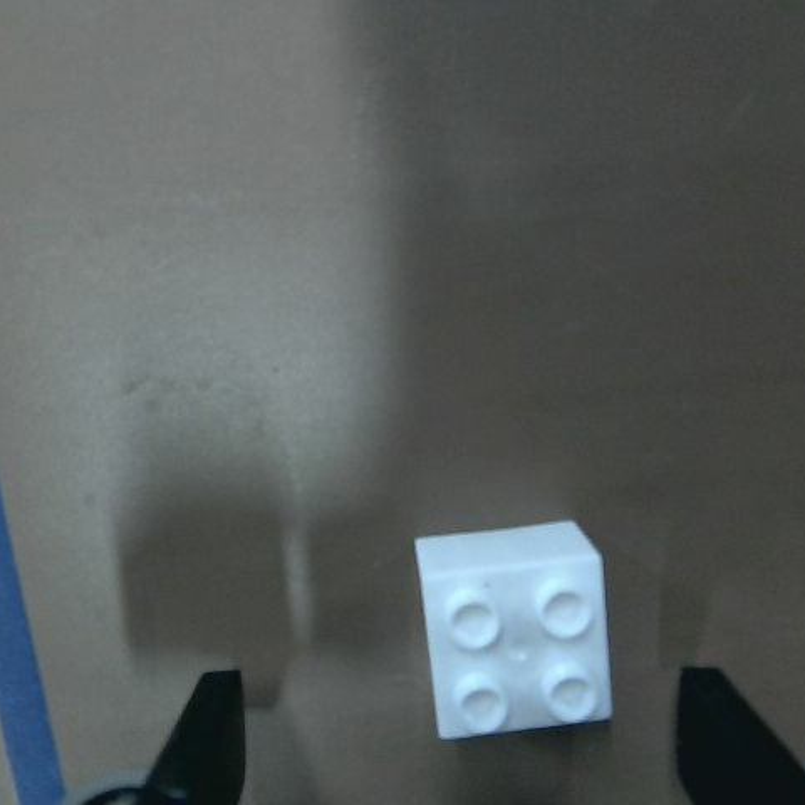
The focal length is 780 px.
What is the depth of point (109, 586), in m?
0.16
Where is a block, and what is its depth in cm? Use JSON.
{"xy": [514, 596], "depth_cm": 14.2}
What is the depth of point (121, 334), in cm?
14.8
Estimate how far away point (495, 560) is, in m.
0.14
